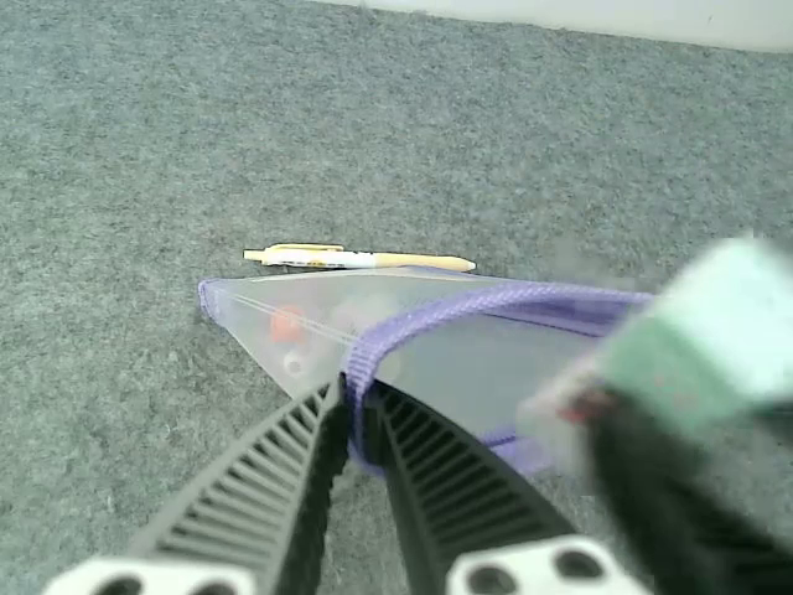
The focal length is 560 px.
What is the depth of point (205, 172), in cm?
34.7
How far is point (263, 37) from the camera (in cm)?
41.0
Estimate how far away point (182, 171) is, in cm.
34.3
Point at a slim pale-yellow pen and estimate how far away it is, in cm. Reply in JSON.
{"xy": [359, 258], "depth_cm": 33.8}
